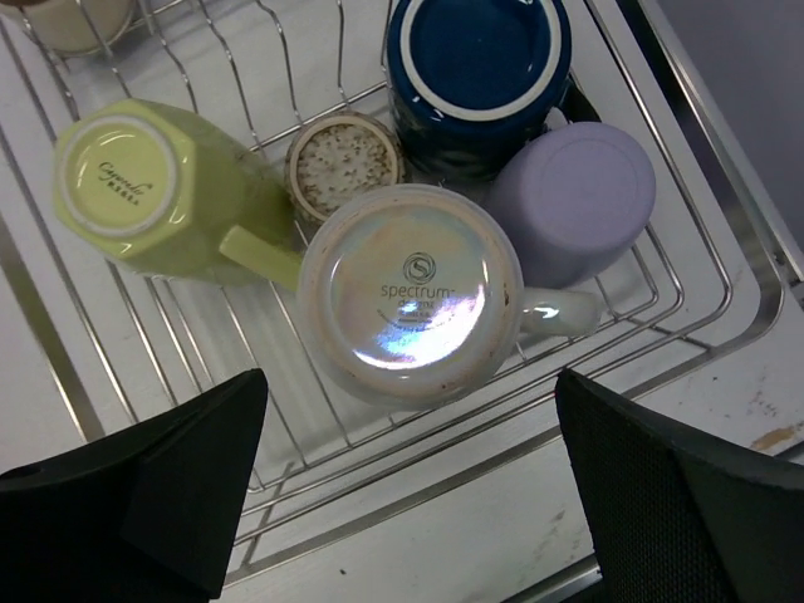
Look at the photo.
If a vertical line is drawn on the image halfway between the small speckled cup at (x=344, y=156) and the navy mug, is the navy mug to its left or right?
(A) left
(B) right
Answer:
B
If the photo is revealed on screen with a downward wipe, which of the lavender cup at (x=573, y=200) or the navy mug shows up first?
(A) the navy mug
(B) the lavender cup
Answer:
A
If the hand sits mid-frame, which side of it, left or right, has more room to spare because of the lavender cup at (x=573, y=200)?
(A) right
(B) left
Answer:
B
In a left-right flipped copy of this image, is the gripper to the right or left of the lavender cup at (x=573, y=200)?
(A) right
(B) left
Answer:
A
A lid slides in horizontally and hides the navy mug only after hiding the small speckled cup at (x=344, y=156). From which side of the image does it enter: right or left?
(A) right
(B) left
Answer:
B
